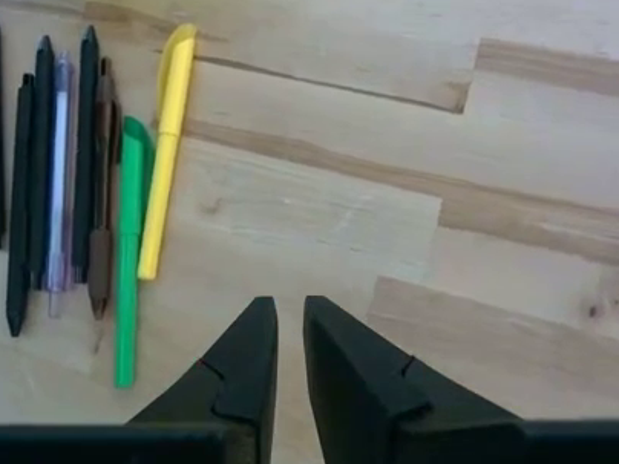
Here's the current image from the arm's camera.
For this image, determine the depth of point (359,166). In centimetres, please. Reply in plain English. I'd say 25.3 cm.
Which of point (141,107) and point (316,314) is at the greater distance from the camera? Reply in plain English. Point (141,107) sits farther back.
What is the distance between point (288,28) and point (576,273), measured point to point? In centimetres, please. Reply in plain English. Straight line: 18.6 cm.
